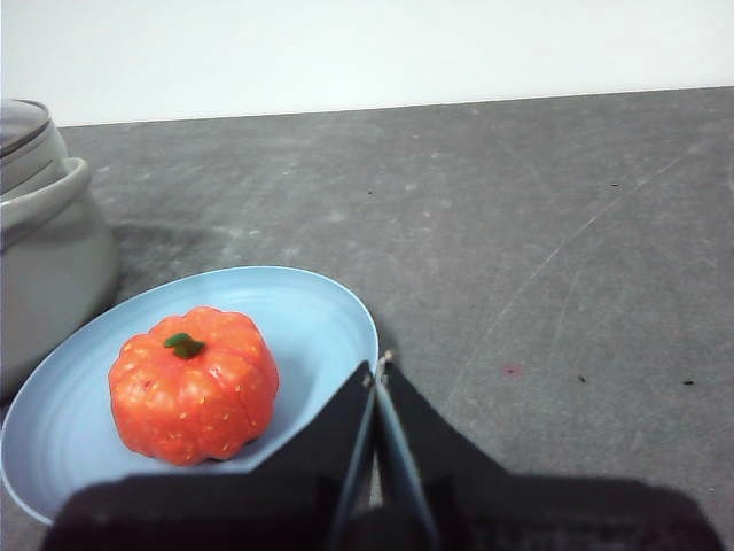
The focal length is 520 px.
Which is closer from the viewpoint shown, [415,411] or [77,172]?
[415,411]

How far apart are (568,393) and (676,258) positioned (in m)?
0.15

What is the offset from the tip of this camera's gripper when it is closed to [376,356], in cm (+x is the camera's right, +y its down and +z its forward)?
(0.0, 1.9, 14.4)

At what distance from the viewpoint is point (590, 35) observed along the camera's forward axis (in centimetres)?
64.0

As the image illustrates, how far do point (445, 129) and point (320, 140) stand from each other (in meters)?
0.16

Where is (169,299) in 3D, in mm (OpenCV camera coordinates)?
(-144, 18, 360)

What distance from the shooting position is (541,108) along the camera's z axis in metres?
0.66

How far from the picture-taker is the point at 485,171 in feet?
1.70

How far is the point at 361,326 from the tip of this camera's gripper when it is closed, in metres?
0.18

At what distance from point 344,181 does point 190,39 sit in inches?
14.72

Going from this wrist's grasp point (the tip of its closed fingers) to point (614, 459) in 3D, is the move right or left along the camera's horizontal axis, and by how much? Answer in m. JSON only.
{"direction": "right", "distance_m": 0.109}

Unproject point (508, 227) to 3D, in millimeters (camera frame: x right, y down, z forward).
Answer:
(108, -38, 421)

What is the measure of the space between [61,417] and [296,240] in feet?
0.72

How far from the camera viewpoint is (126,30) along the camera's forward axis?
0.73m

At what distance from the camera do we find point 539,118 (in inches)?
24.60

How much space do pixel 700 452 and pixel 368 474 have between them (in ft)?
0.64

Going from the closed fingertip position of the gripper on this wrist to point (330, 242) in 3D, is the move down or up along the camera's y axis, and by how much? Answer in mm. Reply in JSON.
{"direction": "up", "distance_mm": 52}

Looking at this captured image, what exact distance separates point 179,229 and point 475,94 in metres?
0.44

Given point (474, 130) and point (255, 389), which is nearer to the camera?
point (255, 389)

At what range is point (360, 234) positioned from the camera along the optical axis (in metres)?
0.44

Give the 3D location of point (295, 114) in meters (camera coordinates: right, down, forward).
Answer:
(-0.120, -0.237, 0.769)

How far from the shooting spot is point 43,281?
0.30 metres

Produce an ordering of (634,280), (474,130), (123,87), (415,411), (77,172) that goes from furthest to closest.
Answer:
(123,87) > (474,130) > (634,280) > (77,172) > (415,411)

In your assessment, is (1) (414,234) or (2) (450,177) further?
(2) (450,177)

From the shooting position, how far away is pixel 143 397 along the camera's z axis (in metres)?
0.23

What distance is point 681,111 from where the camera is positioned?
58.5 centimetres

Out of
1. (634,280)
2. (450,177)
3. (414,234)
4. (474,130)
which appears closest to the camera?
(634,280)
